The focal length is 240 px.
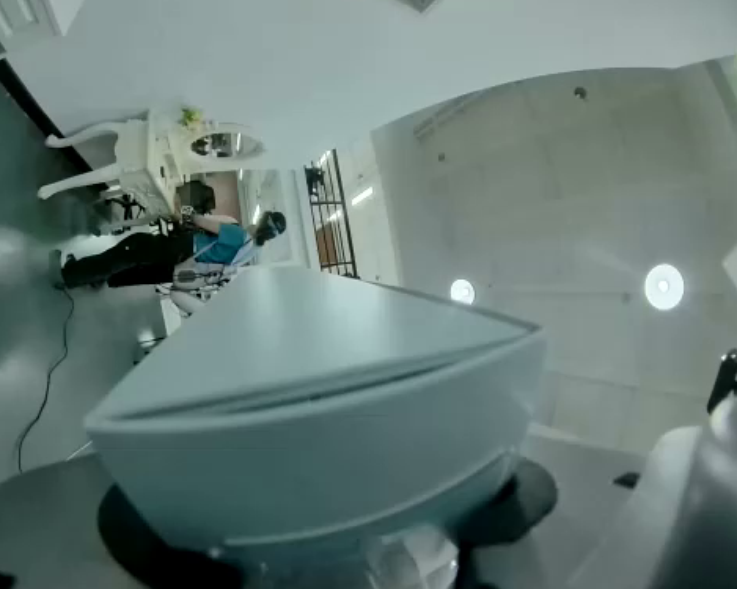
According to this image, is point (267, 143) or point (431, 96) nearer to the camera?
point (431, 96)

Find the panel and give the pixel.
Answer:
(315, 398)

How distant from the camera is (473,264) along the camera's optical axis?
11.423 ft

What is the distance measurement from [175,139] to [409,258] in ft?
12.67

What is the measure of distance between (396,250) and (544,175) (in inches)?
108.26

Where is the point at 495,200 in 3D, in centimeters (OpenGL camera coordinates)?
(179.6, 131.2, -308.6)

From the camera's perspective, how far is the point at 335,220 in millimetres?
5164

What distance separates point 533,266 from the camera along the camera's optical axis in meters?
2.84

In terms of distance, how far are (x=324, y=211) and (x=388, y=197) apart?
144.0 centimetres

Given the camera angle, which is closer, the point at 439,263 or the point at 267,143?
the point at 267,143

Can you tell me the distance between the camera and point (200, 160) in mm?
1817

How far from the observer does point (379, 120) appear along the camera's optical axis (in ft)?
6.07

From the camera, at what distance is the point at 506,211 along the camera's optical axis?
3006mm

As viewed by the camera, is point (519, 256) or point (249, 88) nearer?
point (249, 88)

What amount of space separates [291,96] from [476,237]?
299.7 cm

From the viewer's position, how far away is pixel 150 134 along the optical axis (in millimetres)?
1036

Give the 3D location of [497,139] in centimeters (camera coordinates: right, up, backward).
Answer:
(185.7, 217.3, -288.5)

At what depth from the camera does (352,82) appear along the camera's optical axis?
1.33 meters
